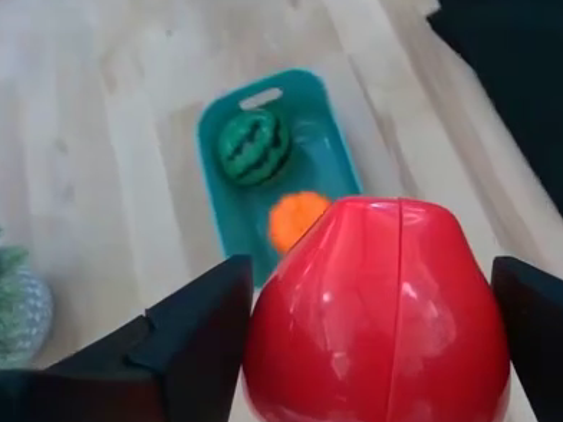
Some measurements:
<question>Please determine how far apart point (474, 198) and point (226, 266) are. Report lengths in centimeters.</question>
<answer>27.2 centimeters</answer>
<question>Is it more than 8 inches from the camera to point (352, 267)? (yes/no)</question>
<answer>No</answer>
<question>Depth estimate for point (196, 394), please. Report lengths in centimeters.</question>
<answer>7.4 centimeters</answer>
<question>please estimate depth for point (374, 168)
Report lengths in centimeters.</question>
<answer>35.8 centimeters</answer>
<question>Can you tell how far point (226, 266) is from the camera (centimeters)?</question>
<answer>10.2 centimeters</answer>
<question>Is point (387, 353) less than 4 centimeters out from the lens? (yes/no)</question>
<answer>No</answer>
